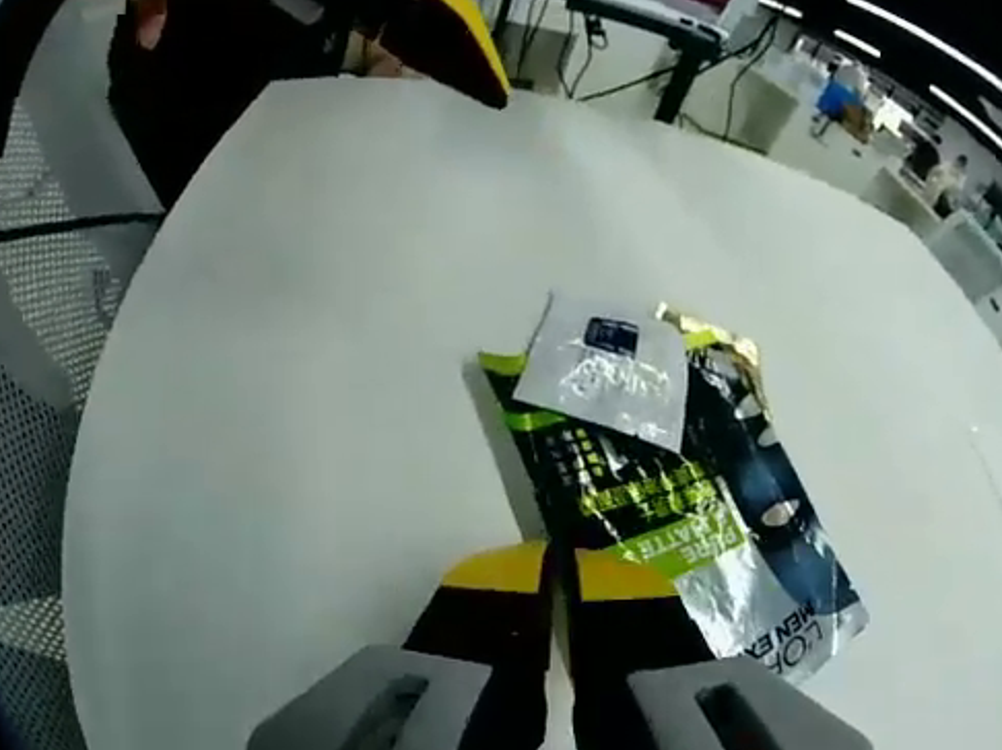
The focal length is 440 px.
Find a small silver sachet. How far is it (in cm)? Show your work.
Pixel: (598, 378)
Endpoints: (532, 340), (685, 390)
Size in pixels = √((685 - 532)² + (390 - 340)²) = 161 px
True size ≈ 6.4 cm
Depth = focal length · true size / size in pixels = 440 · 6.4 / 161 = 17.5 cm
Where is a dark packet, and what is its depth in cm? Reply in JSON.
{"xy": [765, 476], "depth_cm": 15.7}
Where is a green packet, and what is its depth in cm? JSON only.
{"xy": [627, 485], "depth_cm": 13.9}
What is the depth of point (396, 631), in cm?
9.4
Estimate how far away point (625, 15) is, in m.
0.369
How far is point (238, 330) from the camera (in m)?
0.134
